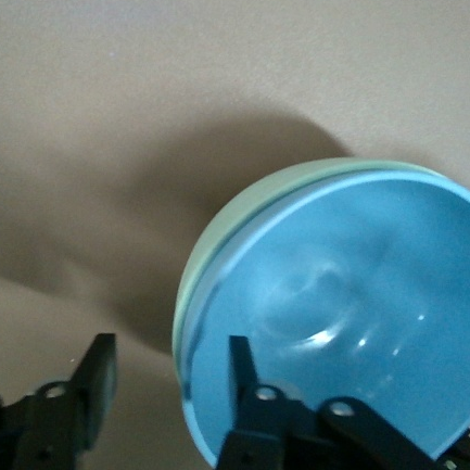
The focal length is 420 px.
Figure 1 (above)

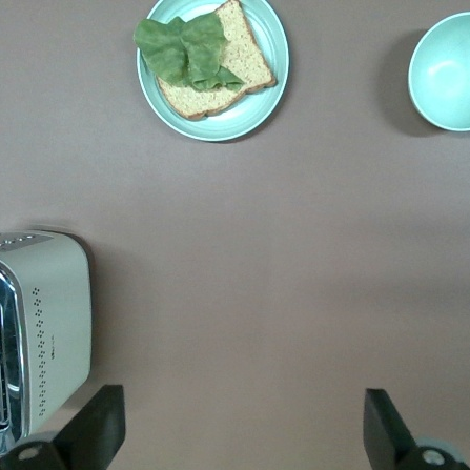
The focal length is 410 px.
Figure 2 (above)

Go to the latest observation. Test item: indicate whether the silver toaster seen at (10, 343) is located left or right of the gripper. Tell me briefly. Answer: For the silver toaster seen at (10, 343), it's left.
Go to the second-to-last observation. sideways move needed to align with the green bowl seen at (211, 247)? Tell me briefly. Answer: It's 1.5 centimeters right.
